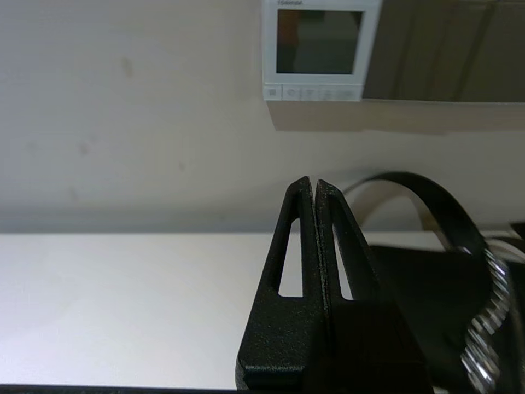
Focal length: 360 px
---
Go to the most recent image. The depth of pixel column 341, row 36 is 11.0 inches.
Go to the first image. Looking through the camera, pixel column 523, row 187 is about 15.9 inches away.
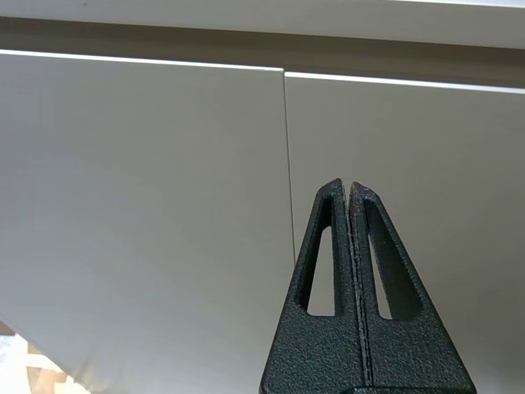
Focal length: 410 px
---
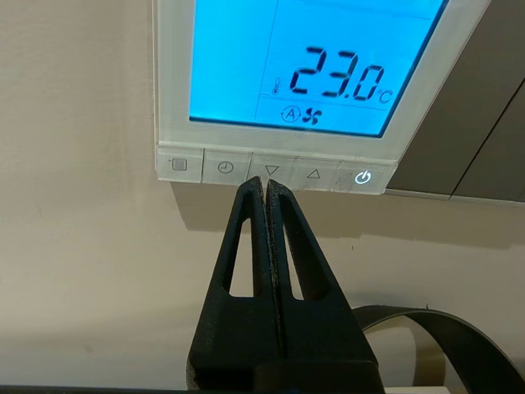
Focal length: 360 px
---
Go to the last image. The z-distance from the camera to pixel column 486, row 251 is 8.1 inches.
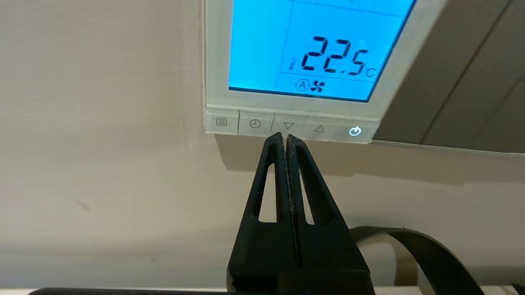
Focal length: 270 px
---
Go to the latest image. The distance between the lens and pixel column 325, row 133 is 5.4 inches.
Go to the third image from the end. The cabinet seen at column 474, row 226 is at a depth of 12.7 inches.
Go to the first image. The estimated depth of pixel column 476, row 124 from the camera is 13.7 inches.
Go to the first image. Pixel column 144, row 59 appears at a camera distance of 12.4 inches.
